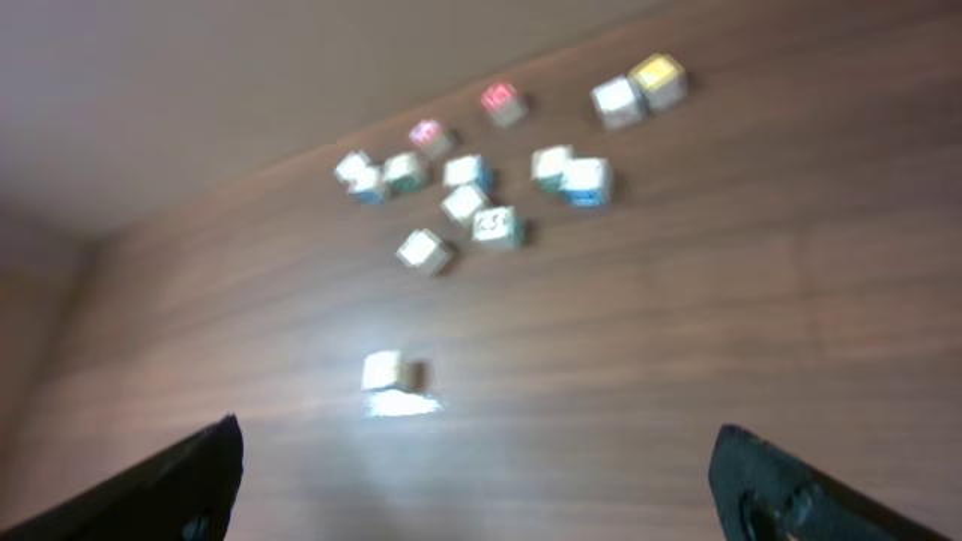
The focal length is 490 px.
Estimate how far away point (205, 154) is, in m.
0.718
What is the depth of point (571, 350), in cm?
40.3
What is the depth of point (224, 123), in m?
0.664
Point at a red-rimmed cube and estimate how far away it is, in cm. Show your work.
Position in the image: (502, 102)
Edge pixels: (491, 85), (516, 122)
Size in pixels = sqrt((516 - 491)**2 + (122 - 85)**2) = 45 px
Physical size ~ 4.8 cm
Depth = focal length * physical size / size in pixels = 490 * 4.8 / 45 = 52.3 cm
